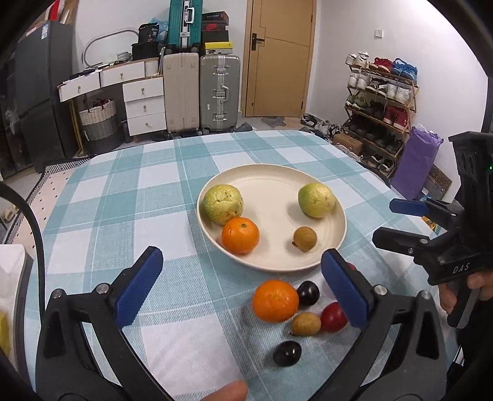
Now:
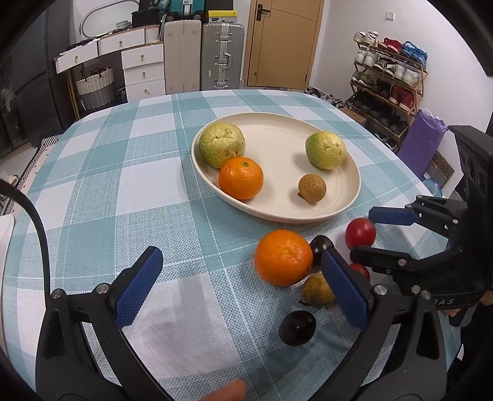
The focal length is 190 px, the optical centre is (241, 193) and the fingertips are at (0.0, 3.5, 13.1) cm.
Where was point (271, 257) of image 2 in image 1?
[265, 302]
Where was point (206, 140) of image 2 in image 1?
[209, 202]
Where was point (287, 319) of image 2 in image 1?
[279, 347]
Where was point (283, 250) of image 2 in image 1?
[273, 297]
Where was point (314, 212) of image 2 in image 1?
[303, 262]
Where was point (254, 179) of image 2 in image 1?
[250, 238]
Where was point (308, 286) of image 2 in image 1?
[295, 322]
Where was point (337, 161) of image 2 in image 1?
[326, 211]
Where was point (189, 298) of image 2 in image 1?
[200, 333]
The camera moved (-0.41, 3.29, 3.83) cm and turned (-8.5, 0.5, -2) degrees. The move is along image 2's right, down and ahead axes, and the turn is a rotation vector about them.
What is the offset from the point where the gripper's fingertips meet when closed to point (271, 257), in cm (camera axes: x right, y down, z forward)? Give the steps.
Same point in image 1: (265, 302)
Lens distortion: significant, but it mostly cancels in the depth
Corrected for the turn = (265, 302) rotated by (8.5, -0.5, 2) degrees = (259, 268)
Disparity in x = 259 − 271 = -12 px
Pixels from centre = 259 − 241 = 18 px
Depth = (focal length × move right − pixels from centre × move ahead) ÷ disparity = (190 × (-0.41) − 18 × 3.83) ÷ (-12) = (-77.9 − 68.94) ÷ (-12) = -146.84 ÷ (-12) = 12.2 cm
Right of the camera ≈ 2.1 cm
Down from the camera ≈ 4.3 cm
Offset = (right, down, depth) − fingertips = (2.1, 4.3, 12.2) − (0.0, 3.5, 13.1) = (2.1, 0.8, -0.9) cm
Between the fingers? maybe
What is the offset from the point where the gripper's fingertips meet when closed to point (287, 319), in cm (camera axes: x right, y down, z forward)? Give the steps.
Same point in image 1: (279, 347)
Lens distortion: too large to triangulate
Estimated depth ≈ 11.1 cm
Right of the camera ≈ 3.3 cm
Down from the camera ≈ 9.0 cm
Offset = (right, down, depth) − fingertips = (3.3, 9.0, 11.1) − (0.0, 3.5, 13.1) = (3.3, 5.5, -2.0) cm
Between the fingers? no
